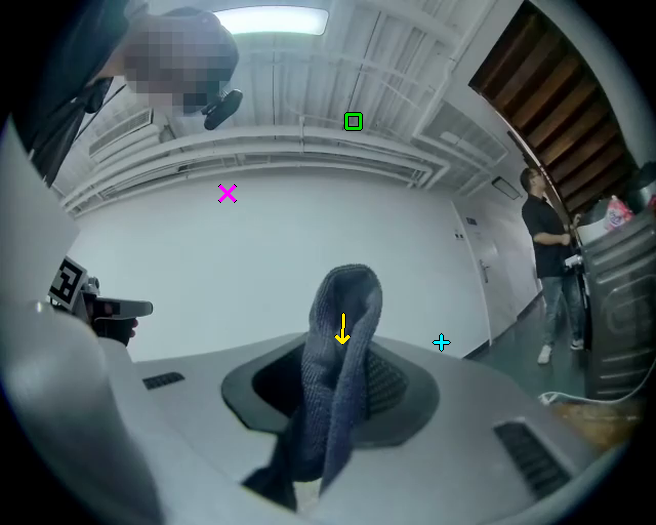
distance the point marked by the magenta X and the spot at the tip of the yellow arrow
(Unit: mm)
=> Approximately 1731 mm.
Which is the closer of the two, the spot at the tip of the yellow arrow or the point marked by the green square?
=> Closer: the spot at the tip of the yellow arrow
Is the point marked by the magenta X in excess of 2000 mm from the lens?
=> Nope.
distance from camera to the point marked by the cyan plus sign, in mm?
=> 1191 mm, roughly.
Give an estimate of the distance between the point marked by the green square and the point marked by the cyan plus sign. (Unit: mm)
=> Estimated: 2391 mm.
